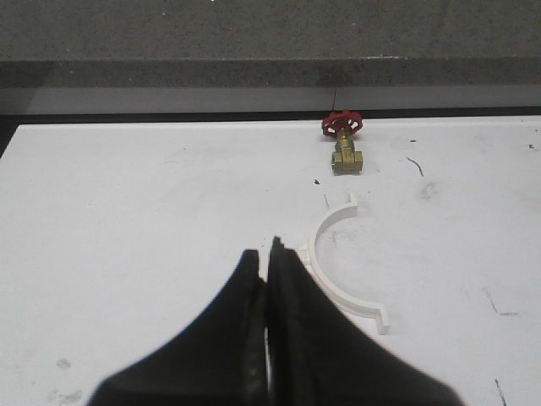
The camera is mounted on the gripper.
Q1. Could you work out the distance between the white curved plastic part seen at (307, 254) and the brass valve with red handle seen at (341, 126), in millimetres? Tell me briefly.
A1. Roughly 173 millimetres.

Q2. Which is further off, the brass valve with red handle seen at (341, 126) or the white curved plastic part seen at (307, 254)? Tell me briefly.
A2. The brass valve with red handle is the more distant one.

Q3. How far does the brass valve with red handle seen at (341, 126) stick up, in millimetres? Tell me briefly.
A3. It stands 44 millimetres high.

